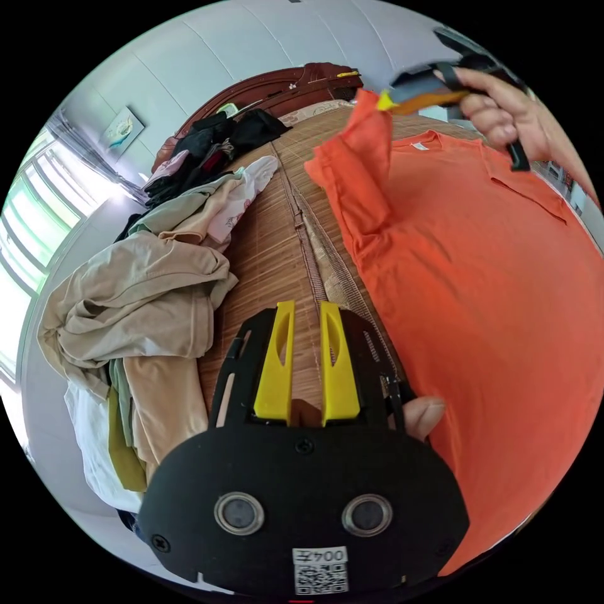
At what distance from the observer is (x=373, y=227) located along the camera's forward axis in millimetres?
253
